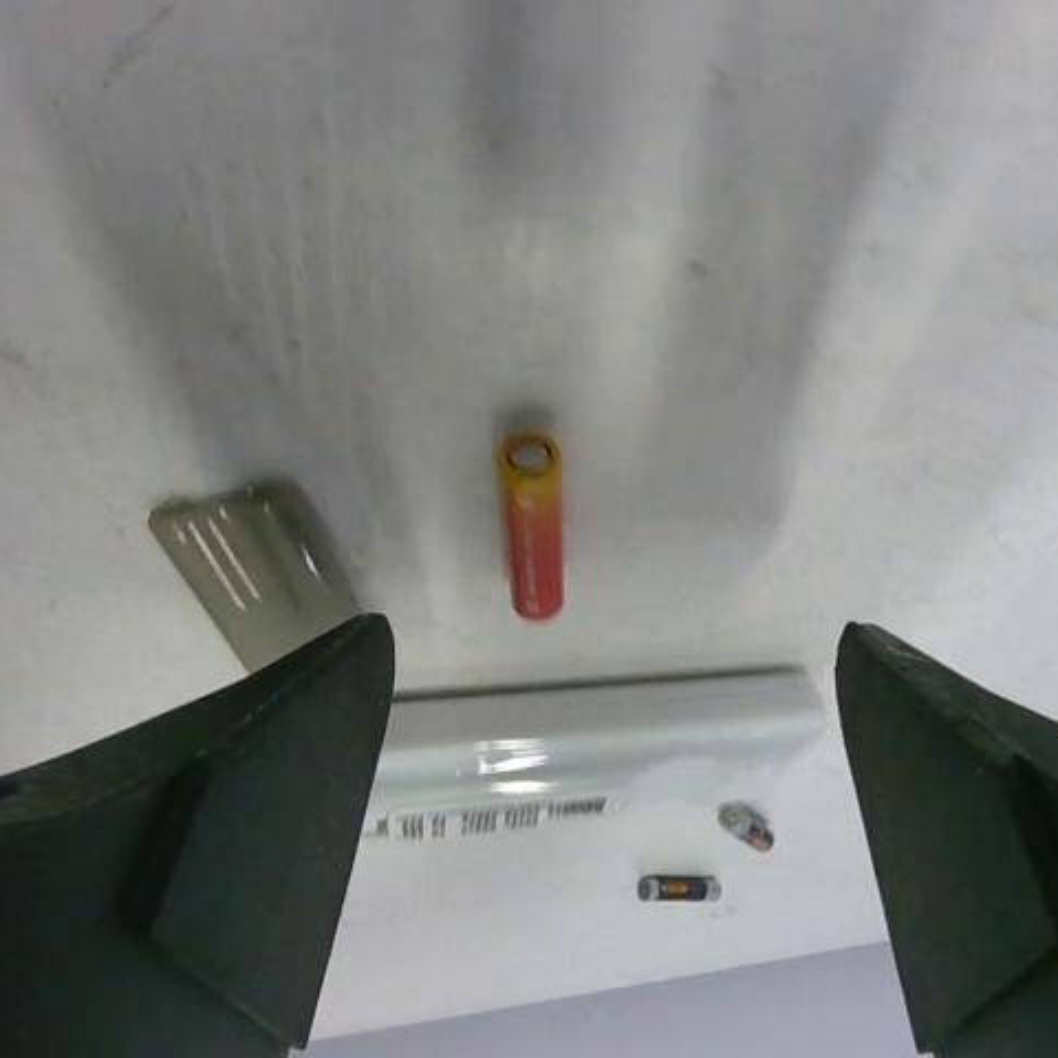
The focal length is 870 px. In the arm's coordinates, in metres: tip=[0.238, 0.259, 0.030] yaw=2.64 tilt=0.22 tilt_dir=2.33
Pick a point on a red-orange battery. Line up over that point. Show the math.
Red-orange battery: at (532, 468)
Where the gripper would land: (588, 537)
Offset right in the picture ~ -0.009 m
Offset up in the picture ~ 0.027 m
Picture right, in the arm's axes = (cos(yaw), sin(yaw)) = (cos(2.64), sin(2.64)) = (-0.877, 0.481)
Picture up, in the arm's axes = (-sin(yaw), cos(yaw)) = (-0.481, -0.877)
Move = offset right * picture right + offset up * picture up = -0.009 * (-0.877, 0.481) + 0.027 * (-0.481, -0.877) = (-0.005, -0.028) m
Goal = tip + move = (0.238, 0.259) + (-0.005, -0.028) = (0.233, 0.231) m
Length of the move = sqrt((-0.005)**2 + (-0.028)**2) = 0.028 m
Lined up before moving (within 0.02 m)? 0.028 >= 0.02, so no
